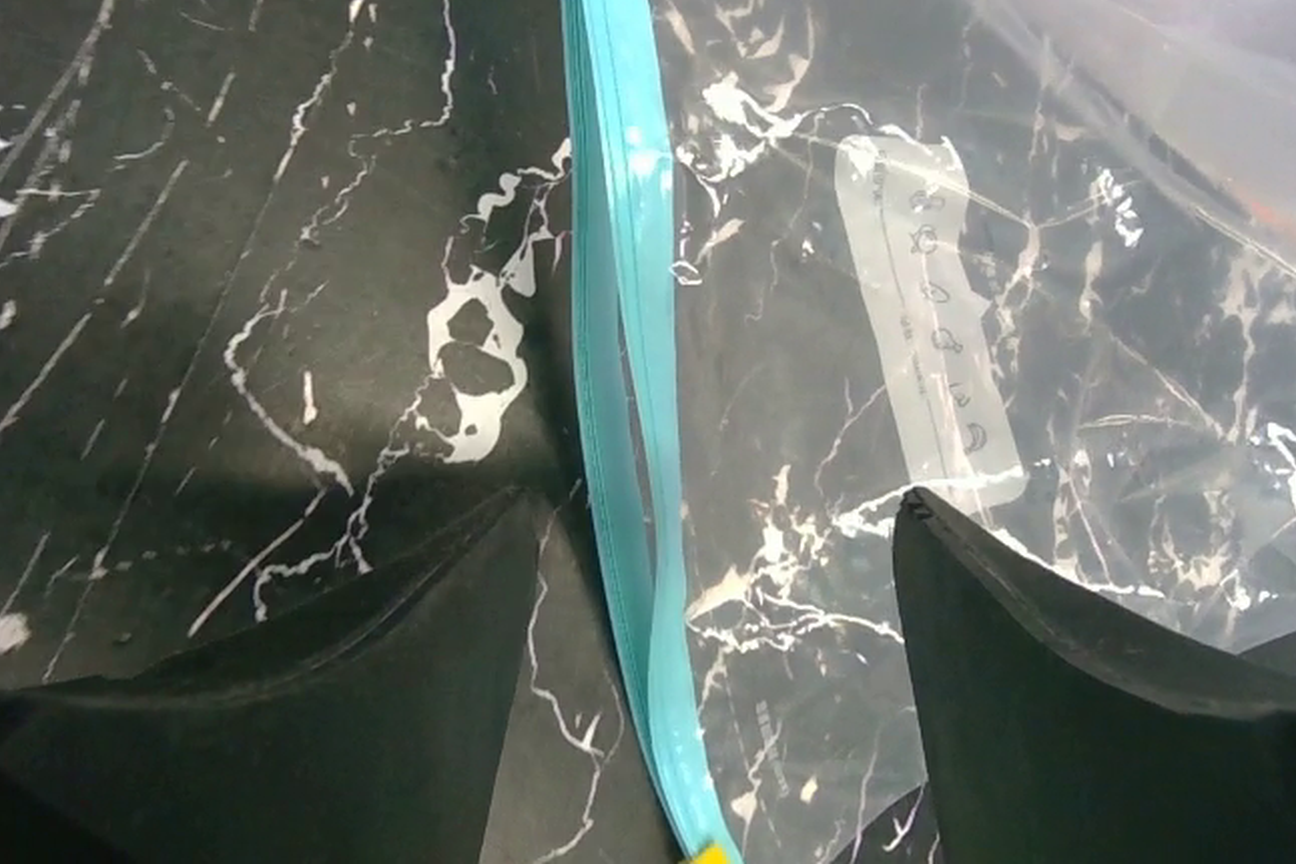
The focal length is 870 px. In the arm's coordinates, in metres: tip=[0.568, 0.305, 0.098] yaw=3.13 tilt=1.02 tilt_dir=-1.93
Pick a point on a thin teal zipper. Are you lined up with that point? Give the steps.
Thin teal zipper: at (624, 163)
Going straight down, the gripper lands at: (580, 486)
Gap right in the picture ≈ -0.008 m (measured parallel to the ground, though from here the point appears right of the landing spot)
Gap up in the picture ≈ 0.063 m
Picture right, in the arm's axes = (cos(yaw), sin(yaw)) = (cos(3.13), sin(3.13)) = (-1.000, 0.012)
Picture up, in the arm's axes = (-sin(yaw), cos(yaw)) = (-0.012, -1.000)
Move = gap right * picture right + gap up * picture up = -0.008 * (-1.000, 0.012) + 0.063 * (-0.012, -1.000) = (0.007, -0.063) m
Target = tip + move = (0.568, 0.305) + (0.007, -0.063) = (0.575, 0.242) m
Length of the move = sqrt(0.007^2 + (-0.063)^2) = 0.063 m
Lined up (within 0.02 m)? 0.063 >= 0.02, so no
